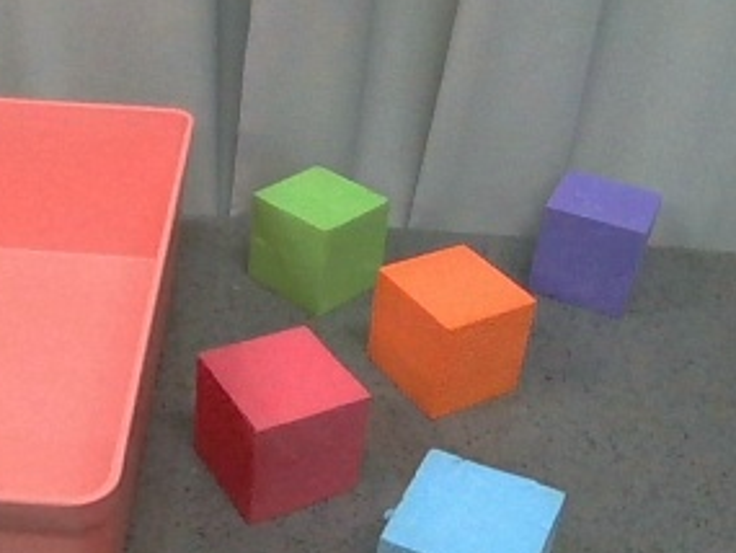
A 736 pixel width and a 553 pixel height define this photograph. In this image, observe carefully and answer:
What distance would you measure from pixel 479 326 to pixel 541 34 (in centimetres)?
21.7

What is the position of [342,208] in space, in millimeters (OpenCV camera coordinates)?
(-17, -41, 624)

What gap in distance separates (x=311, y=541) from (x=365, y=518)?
0.031 metres

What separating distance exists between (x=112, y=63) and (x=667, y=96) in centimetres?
36.0

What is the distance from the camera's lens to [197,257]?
2.202 feet

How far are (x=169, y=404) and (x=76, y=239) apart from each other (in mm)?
158

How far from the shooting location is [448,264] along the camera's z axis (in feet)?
1.890

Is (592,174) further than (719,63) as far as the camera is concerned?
Yes

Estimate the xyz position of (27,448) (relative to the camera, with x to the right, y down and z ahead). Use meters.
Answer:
(-0.168, 0.085, 0.490)

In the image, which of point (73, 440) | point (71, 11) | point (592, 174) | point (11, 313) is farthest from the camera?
point (592, 174)

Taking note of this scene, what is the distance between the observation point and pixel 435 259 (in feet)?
1.903

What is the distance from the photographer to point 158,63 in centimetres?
65.9

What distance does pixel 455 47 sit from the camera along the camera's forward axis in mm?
655

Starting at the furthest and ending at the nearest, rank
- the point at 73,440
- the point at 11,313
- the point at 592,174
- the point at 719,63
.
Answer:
the point at 592,174, the point at 719,63, the point at 11,313, the point at 73,440

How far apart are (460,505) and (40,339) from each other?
271mm

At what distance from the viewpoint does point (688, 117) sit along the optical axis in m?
0.703

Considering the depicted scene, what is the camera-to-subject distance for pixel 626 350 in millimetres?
637

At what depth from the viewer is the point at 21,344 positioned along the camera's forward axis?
558 mm

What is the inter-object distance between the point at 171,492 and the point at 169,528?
0.023 meters

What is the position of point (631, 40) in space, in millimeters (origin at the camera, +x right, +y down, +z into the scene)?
(165, -149, 680)

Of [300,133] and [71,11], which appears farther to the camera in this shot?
[300,133]

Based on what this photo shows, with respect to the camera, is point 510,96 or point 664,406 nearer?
point 664,406

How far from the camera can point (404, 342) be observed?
0.563 m
